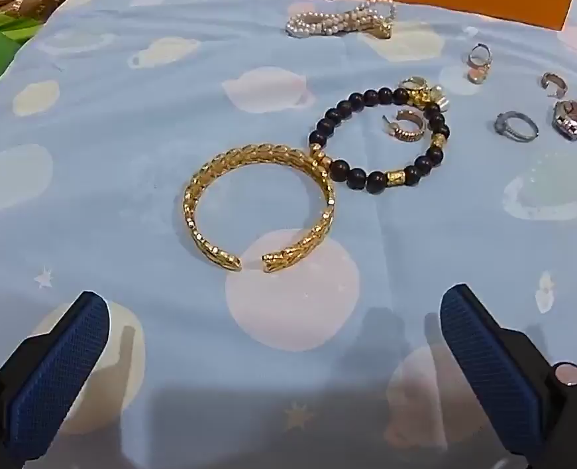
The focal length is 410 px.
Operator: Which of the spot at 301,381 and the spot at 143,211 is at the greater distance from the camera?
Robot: The spot at 143,211 is further.
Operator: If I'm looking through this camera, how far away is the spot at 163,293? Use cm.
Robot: Close to 14.3 cm.
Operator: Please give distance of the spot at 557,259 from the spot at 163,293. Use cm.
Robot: About 15.4 cm, straight-line.
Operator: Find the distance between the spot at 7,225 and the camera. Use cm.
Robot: Looks like 16.0 cm.
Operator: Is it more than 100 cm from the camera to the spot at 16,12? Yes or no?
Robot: No.
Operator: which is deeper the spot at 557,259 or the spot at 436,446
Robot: The spot at 557,259, it's more distant.
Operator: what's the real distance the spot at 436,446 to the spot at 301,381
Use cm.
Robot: Around 4.9 cm.
